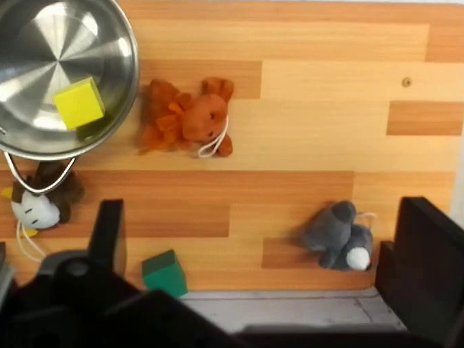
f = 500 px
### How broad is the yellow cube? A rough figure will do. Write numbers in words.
Thirty-four millimetres

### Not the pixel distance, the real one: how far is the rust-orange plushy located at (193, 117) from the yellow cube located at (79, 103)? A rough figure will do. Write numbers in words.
Eighty-eight millimetres

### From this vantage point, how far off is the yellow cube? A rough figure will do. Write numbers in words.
Three hundred eighty-two millimetres

